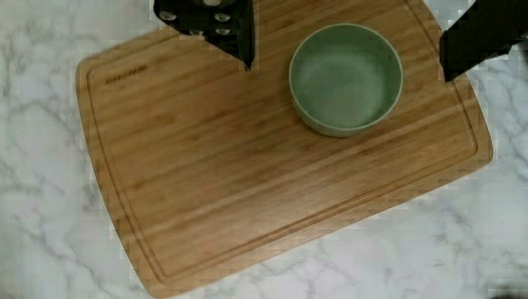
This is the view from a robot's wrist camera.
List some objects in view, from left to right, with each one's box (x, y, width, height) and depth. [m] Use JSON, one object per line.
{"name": "wooden cutting board", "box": [77, 0, 415, 297], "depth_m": 0.422}
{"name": "green bowl", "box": [289, 24, 114, 113], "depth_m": 0.435}

